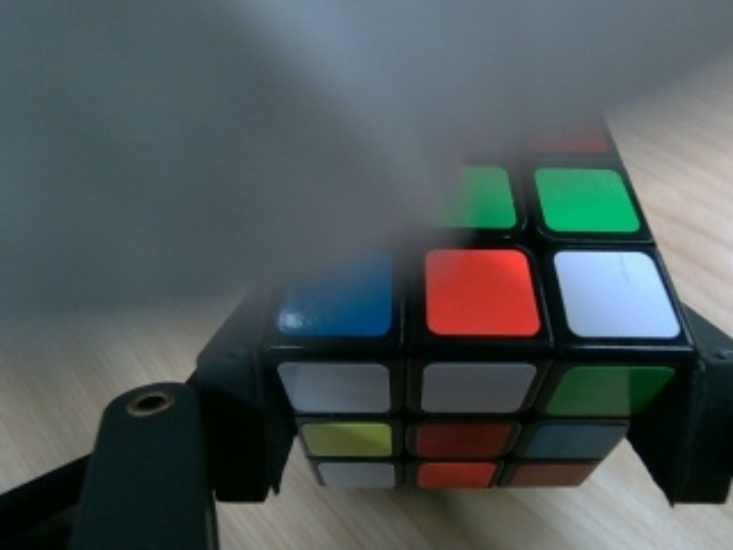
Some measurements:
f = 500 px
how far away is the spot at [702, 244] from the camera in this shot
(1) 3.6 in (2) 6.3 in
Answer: 2
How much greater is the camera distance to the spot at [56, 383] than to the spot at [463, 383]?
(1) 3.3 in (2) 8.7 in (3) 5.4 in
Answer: 1
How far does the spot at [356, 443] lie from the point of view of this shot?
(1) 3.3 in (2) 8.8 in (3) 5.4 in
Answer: 1
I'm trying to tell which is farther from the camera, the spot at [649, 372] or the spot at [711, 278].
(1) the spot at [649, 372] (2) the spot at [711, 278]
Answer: 2
